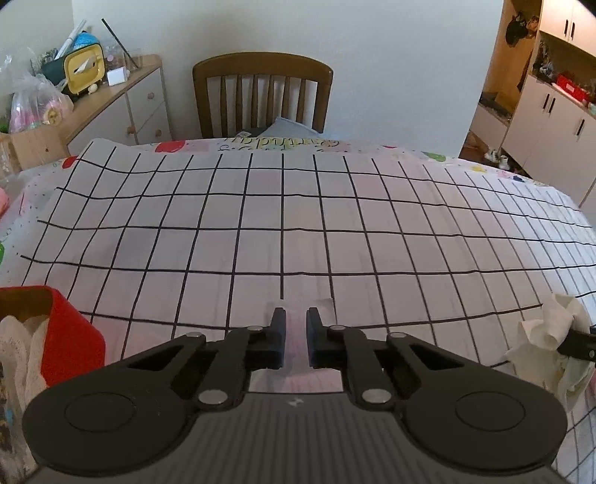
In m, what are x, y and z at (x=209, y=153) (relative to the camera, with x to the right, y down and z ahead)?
(-0.110, -0.120, 0.331)

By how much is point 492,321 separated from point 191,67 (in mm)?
1049

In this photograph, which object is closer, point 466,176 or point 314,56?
point 466,176

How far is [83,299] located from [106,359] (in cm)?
6.3

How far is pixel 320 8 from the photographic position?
660mm

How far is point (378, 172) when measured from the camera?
1.065 ft

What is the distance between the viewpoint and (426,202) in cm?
29.3

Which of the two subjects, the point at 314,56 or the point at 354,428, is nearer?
the point at 354,428

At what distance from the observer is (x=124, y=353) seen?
0.534 ft

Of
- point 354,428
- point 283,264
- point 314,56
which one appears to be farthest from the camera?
point 314,56

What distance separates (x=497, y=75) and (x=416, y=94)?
86.00 inches

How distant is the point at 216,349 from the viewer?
0.088 metres

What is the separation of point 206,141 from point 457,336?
1.230ft

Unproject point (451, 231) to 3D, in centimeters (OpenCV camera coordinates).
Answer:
(16.7, -1.8, 26.6)

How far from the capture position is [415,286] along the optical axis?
0.218m

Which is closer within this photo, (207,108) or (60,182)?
(60,182)

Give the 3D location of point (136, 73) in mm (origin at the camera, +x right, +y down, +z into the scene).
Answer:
(-479, -528, 619)

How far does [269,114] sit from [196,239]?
77.3cm

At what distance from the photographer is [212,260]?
0.223 metres

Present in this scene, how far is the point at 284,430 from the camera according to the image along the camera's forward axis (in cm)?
4.9

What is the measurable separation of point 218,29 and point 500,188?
3.006 ft

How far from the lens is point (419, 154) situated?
0.369m

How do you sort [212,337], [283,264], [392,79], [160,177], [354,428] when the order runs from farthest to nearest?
1. [392,79]
2. [160,177]
3. [283,264]
4. [212,337]
5. [354,428]
